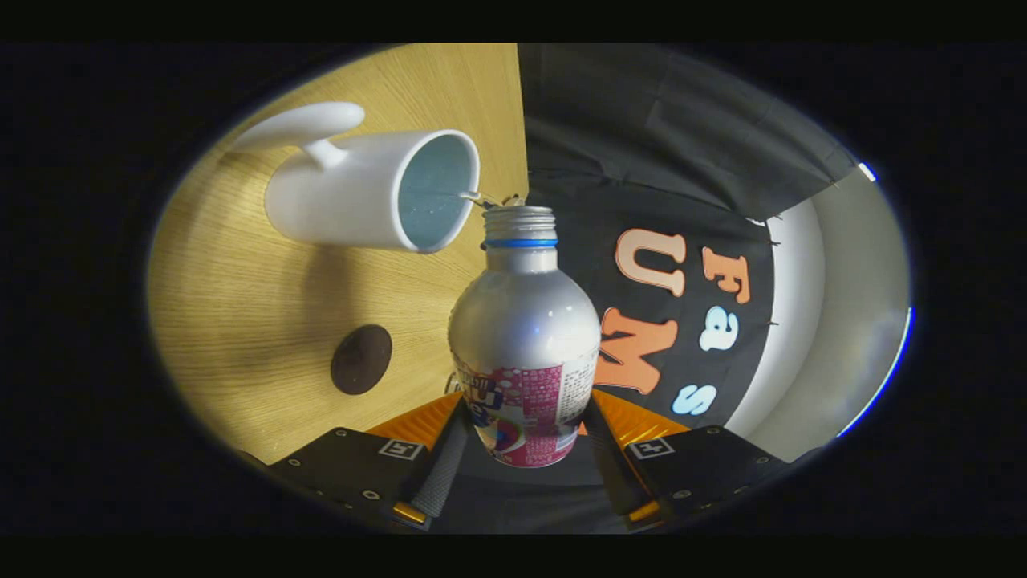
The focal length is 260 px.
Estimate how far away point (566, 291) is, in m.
0.097
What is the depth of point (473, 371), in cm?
9.6
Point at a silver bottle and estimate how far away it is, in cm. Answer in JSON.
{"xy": [523, 321], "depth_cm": 8.8}
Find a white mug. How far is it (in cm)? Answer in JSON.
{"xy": [360, 193], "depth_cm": 6.8}
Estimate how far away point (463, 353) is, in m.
0.097
